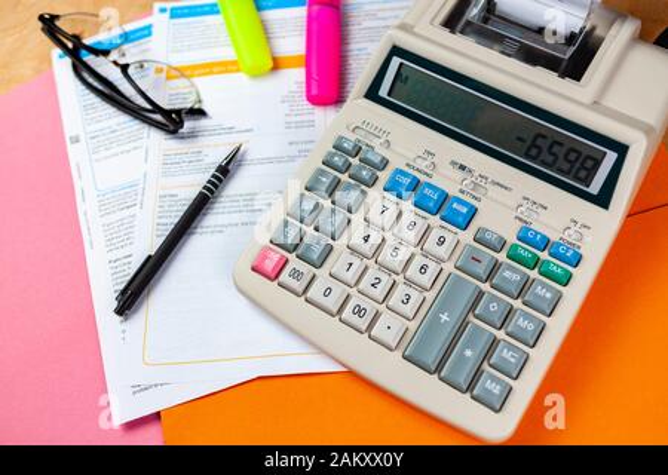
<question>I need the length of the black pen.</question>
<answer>13.7 cm</answer>
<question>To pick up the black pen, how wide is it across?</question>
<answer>0.9 cm</answer>
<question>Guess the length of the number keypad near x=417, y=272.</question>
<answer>17.1 cm</answer>
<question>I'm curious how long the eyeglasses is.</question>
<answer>14.0 cm</answer>
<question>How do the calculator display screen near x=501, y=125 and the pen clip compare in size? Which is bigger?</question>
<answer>The calculator display screen</answer>
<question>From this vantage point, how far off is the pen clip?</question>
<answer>73.8 cm</answer>
